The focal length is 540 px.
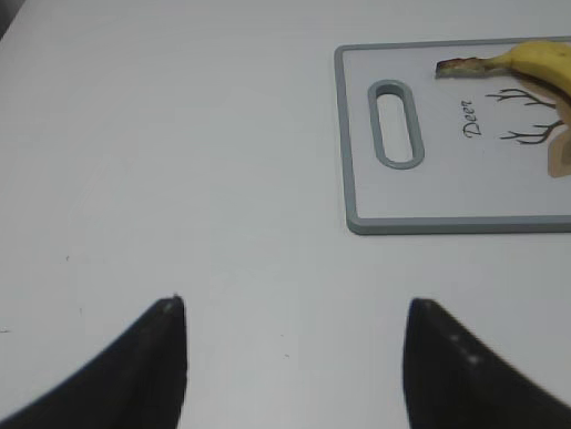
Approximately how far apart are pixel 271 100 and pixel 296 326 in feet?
0.758

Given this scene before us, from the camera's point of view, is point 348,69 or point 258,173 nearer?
point 258,173

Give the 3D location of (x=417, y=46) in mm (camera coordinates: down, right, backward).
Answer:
(-166, 130, -532)

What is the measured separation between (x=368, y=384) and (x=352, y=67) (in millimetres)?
305

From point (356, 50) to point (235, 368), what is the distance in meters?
0.336

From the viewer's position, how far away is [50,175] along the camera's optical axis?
0.460 meters

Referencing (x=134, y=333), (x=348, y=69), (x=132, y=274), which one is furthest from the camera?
(x=348, y=69)

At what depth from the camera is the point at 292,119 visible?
19.18 inches

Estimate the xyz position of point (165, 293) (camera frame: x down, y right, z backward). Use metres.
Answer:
(0.055, -0.084, -0.383)

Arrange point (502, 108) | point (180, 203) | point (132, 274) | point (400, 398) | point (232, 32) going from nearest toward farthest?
point (400, 398), point (132, 274), point (180, 203), point (502, 108), point (232, 32)

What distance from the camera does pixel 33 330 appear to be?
0.371 m

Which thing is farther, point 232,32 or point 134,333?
point 232,32

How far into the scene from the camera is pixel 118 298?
38.2 centimetres

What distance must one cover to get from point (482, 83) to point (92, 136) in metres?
0.356

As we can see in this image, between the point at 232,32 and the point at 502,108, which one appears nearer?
the point at 502,108

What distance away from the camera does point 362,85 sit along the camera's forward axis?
50.1 centimetres

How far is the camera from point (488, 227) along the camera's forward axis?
0.398 metres

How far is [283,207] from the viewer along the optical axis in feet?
1.394

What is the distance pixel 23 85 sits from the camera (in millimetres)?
539

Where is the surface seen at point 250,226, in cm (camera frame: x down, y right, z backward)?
(0.9, -2.7, -41.5)

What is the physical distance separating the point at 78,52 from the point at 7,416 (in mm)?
378

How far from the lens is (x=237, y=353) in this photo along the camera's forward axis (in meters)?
0.353

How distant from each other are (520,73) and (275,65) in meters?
0.229
